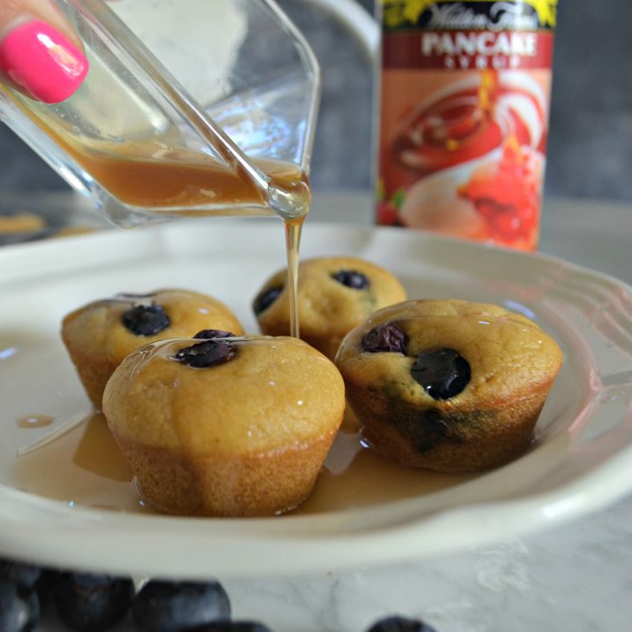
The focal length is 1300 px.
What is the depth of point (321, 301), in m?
0.33
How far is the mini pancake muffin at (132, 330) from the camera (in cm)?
31.1
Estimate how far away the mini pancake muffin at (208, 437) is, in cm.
25.1
